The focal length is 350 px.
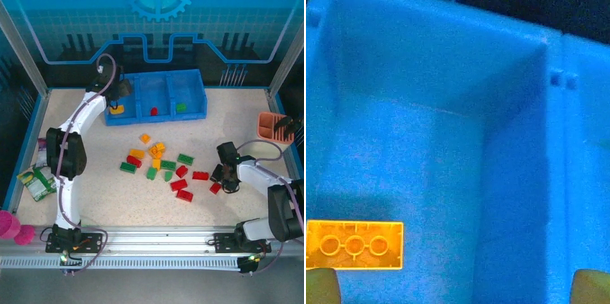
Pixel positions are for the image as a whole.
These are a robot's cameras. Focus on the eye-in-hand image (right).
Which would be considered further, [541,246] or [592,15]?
[592,15]

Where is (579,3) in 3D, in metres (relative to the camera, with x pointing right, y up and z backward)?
(0.086, 0.106, -0.253)

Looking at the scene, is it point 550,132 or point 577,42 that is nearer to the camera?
point 550,132

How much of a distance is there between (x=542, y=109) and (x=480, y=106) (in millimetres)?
85

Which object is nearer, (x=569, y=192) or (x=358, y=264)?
(x=569, y=192)

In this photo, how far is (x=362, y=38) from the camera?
0.737 feet

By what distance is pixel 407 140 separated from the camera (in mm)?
290

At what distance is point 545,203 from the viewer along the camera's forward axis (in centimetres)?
18.6

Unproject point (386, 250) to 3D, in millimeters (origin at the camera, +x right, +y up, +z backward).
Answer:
(-48, -67, -234)

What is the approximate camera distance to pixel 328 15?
0.629 ft

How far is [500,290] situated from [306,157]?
0.143m

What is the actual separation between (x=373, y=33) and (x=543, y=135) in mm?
123

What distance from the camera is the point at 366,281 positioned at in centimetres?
24.4

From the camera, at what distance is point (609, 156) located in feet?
1.119

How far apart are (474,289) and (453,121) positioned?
0.455 feet

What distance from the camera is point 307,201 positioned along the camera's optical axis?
0.227m

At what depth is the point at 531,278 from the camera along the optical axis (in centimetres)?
18.4

